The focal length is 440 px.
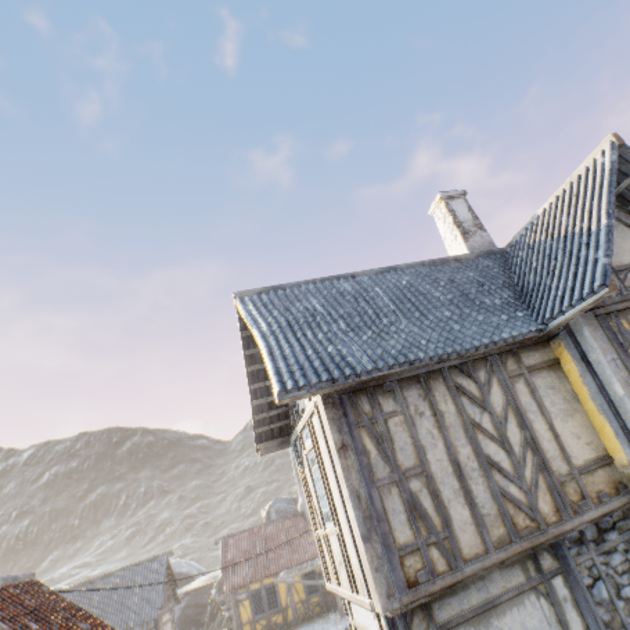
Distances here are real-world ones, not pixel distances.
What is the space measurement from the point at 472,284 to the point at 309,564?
2299cm

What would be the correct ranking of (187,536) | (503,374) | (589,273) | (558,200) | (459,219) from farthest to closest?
(187,536) > (459,219) > (558,200) > (503,374) > (589,273)

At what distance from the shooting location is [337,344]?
7.77 metres

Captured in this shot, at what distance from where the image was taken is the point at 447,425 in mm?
7224

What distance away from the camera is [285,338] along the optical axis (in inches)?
317

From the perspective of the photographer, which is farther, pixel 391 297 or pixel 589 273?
pixel 391 297

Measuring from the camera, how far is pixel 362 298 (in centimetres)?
950

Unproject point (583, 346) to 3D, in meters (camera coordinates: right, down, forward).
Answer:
(4.77, 0.56, 7.57)

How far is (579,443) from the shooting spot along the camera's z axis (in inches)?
293

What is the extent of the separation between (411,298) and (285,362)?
3.63 metres

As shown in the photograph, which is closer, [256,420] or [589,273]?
[589,273]

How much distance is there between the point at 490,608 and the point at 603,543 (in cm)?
237

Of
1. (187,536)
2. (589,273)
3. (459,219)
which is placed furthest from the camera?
(187,536)

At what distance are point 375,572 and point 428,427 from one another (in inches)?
85.0

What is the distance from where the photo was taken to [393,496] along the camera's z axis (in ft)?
21.8

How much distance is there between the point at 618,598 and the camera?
278 inches

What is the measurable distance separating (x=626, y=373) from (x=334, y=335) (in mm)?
4981

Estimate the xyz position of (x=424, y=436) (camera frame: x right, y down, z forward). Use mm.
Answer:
(1760, 1914, 7086)

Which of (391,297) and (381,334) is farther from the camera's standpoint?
(391,297)

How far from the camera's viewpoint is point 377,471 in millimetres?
6759

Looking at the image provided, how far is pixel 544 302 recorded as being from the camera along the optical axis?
26.2ft

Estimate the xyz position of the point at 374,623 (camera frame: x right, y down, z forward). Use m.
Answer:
(0.97, 4.81, 7.30)

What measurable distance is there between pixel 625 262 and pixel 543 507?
16.1 ft
